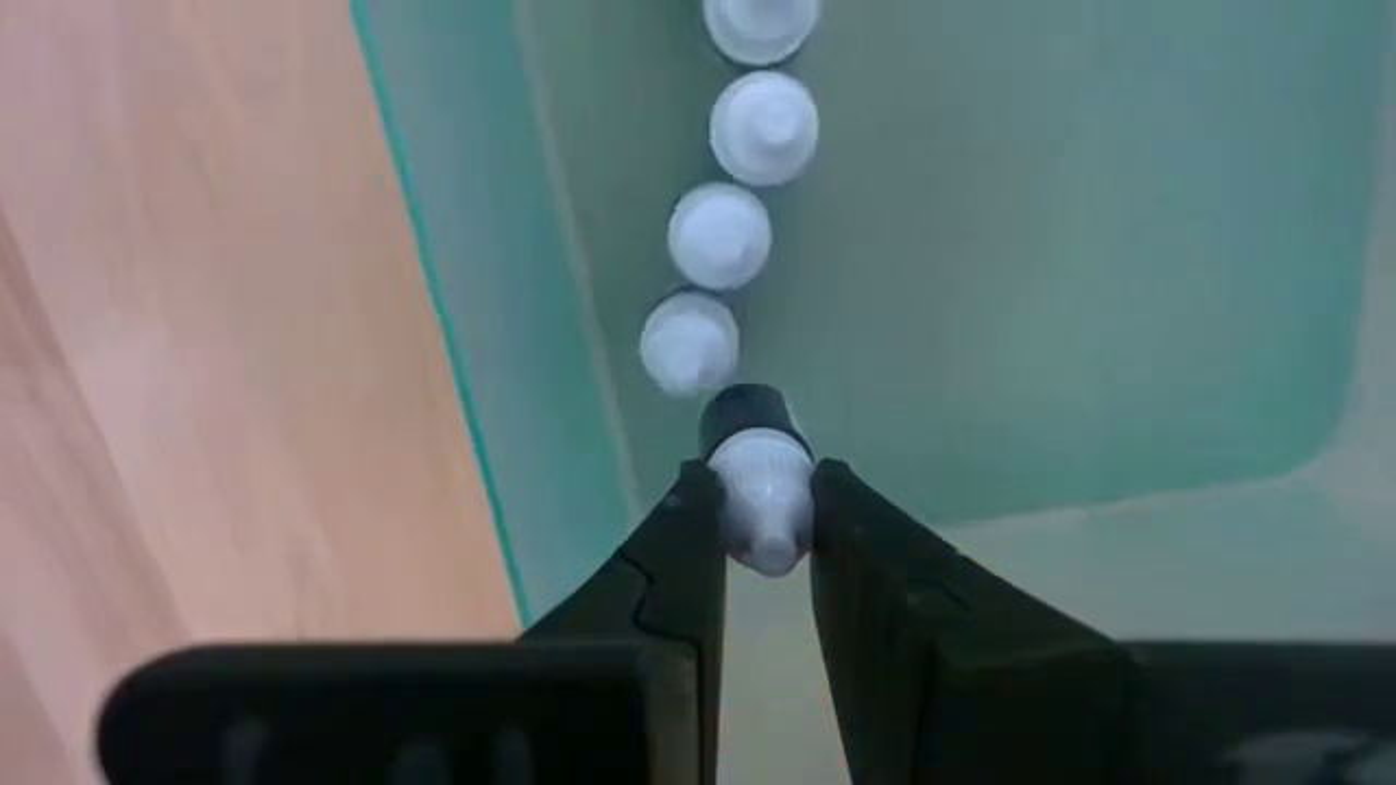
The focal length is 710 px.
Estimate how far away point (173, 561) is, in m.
0.178
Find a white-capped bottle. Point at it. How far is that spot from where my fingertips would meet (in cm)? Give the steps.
Where the fingertips would meet: at (763, 514), depth ~ 10.9 cm
White-capped bottle: at (764, 123), depth ~ 11.8 cm
Ahead = object depth - fingertip depth = 11.8 - 10.9 = 0.9 cm
Right of the fingertips ~ 0.1 cm
Down from the fingertips ~ -6.4 cm
Distance = sqrt(ahead**2 + right**2 + down**2) = sqrt(0.9**2 + 0.1**2 + (-6.4)**2) = 6.5 cm
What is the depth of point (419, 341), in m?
0.160
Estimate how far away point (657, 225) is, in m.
0.152
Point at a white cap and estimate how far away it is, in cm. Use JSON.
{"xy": [720, 221], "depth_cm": 12.9}
